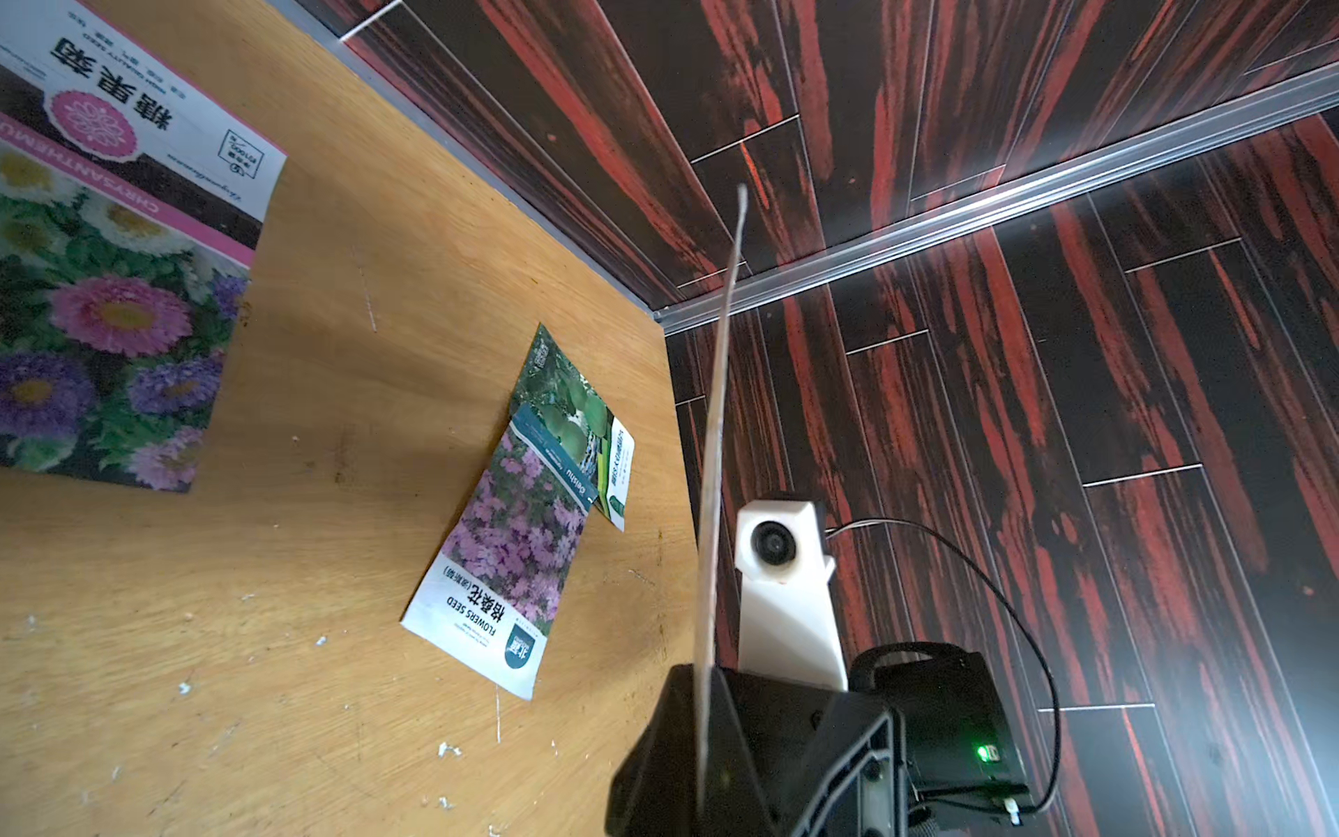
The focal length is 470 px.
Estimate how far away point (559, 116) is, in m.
0.397
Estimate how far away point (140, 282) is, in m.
0.187
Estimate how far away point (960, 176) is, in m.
0.569
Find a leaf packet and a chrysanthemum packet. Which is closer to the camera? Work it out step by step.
Leaf packet: pixel (574, 413), depth ~ 45.3 cm
Chrysanthemum packet: pixel (490, 588), depth ~ 31.3 cm
Comparison: 31.3 < 45.3
Closer: chrysanthemum packet
